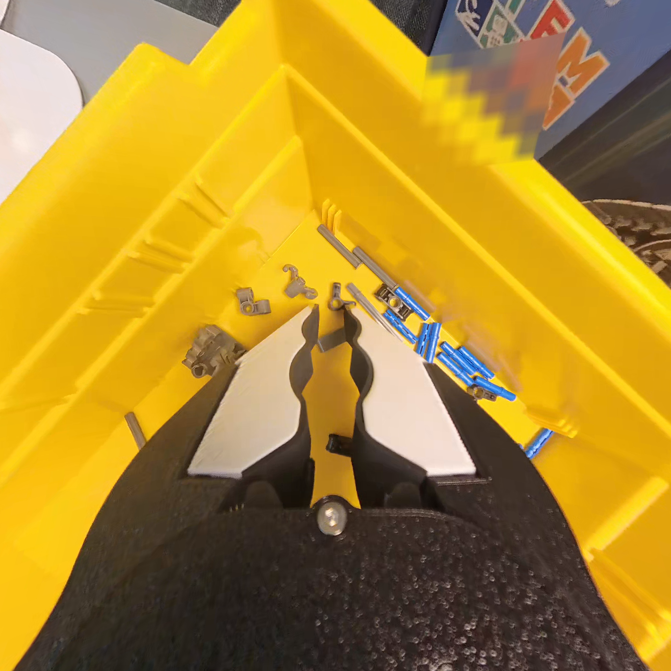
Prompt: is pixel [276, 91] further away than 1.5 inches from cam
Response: Yes

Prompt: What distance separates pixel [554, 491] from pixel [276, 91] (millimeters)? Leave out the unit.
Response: 202

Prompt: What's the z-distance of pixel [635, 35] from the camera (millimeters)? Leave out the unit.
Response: 61

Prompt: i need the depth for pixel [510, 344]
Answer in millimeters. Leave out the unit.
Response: 115

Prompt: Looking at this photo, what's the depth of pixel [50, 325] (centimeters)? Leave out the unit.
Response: 8.3

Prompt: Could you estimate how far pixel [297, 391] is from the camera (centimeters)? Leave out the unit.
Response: 8.4

